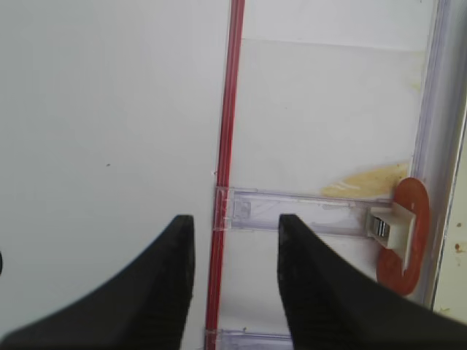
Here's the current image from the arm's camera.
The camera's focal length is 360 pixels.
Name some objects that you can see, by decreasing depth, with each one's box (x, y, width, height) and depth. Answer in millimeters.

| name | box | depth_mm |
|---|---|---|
| clear plastic rail | [215, 187, 175, 49] | 314 |
| red strip | [205, 0, 39, 350] | 292 |
| red oval object | [377, 178, 53, 117] | 282 |

